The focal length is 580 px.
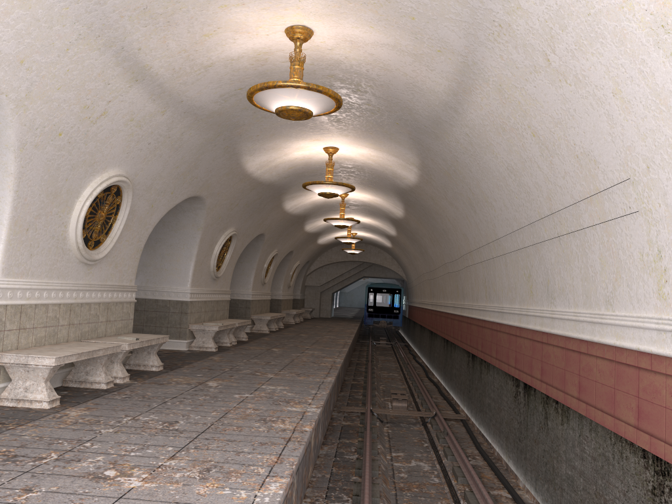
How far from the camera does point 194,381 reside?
7.74 meters

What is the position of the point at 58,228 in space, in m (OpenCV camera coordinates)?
(-3.13, -0.26, 6.55)

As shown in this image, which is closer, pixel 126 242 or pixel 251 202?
pixel 126 242

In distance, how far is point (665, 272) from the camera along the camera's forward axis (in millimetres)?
3854

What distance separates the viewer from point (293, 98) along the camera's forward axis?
19.0 feet

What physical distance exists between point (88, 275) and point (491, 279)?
5999mm

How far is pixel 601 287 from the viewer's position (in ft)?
16.2

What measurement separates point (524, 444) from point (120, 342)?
5311 millimetres

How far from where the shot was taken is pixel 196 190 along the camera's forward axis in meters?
9.92

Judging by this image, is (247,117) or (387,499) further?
(247,117)

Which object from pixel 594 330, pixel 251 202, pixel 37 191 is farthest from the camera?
pixel 251 202

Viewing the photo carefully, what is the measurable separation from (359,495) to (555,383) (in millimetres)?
2452

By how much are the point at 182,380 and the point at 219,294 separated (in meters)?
6.22

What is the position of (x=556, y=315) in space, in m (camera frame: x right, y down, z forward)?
(2.30, 0.67, 6.07)

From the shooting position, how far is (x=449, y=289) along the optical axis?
14.5 meters

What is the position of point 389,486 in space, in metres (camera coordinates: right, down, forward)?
(0.68, 2.99, 7.42)

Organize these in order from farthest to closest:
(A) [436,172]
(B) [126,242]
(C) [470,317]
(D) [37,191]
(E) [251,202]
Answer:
(E) [251,202] > (C) [470,317] > (A) [436,172] > (B) [126,242] > (D) [37,191]

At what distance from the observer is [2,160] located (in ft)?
17.8

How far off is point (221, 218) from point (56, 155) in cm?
613

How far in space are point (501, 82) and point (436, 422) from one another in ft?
22.9

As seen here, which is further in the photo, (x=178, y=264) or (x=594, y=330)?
(x=178, y=264)

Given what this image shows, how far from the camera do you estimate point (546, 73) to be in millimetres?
4510

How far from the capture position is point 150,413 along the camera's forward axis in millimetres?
5686
